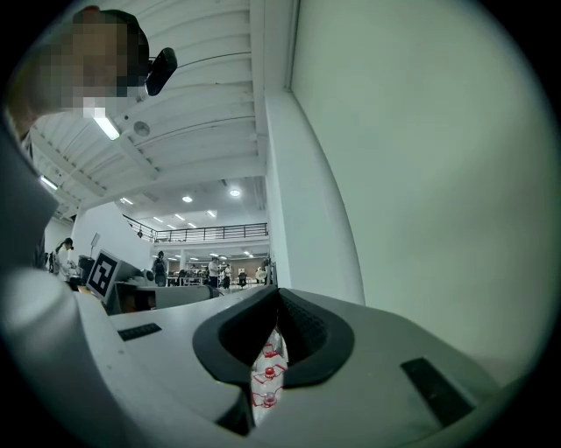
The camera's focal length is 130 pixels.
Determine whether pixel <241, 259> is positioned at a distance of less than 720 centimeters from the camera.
yes
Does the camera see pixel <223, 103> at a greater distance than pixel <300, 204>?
yes
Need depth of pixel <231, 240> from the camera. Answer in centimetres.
332.6
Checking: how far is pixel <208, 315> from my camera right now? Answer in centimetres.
6.1
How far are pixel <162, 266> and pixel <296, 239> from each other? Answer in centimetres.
380.9
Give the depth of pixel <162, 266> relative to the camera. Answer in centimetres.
258.7
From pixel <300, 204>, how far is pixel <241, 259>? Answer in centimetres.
331.0
